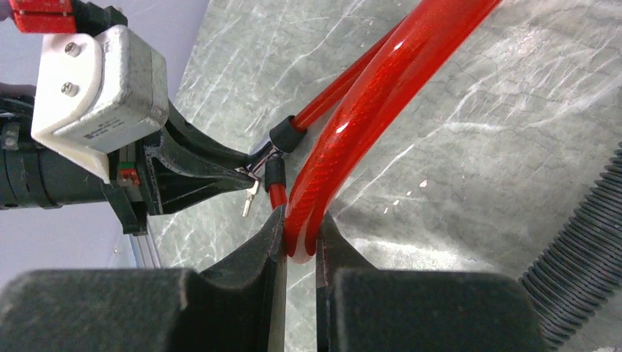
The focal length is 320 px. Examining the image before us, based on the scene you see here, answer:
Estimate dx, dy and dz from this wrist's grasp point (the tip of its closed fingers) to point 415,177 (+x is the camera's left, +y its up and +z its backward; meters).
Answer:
(-0.064, 0.017, -0.039)

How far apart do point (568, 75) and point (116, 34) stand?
19.5cm

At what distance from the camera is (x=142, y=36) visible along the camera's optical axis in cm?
43.4

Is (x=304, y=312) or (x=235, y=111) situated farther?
(x=235, y=111)

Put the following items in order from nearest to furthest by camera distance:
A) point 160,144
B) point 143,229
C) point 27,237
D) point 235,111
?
1. point 160,144
2. point 143,229
3. point 235,111
4. point 27,237

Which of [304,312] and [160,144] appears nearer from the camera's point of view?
[160,144]

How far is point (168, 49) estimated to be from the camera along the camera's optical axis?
0.457m

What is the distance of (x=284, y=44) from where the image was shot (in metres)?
0.295

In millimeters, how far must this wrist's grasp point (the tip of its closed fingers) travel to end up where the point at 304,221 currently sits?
41

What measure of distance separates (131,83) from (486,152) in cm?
16.5

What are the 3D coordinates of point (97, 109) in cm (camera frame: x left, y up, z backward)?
(8.4, 2.5, -12.1)

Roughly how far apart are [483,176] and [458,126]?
3.0 cm

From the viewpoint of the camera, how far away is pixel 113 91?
12.0 cm

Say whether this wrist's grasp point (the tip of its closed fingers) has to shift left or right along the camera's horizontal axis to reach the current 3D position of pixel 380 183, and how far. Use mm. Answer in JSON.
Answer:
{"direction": "right", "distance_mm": 47}

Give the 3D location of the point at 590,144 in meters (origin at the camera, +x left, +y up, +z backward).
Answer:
(-0.115, 0.013, -0.133)

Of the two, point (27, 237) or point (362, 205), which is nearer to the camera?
point (362, 205)

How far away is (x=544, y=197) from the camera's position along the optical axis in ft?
0.466

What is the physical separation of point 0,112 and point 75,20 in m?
0.086

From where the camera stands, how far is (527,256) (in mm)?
144

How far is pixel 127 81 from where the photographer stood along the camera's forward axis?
0.122 metres

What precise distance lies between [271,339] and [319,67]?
0.719ft

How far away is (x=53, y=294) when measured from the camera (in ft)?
0.104

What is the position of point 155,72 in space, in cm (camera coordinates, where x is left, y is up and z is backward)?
(7.1, 4.5, -14.0)

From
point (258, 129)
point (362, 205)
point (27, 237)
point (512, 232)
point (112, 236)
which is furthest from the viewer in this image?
point (112, 236)

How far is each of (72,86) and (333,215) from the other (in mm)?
165

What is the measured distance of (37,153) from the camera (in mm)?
174

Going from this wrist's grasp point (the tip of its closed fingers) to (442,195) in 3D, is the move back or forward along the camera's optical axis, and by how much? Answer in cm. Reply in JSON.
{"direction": "forward", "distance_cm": 2.6}
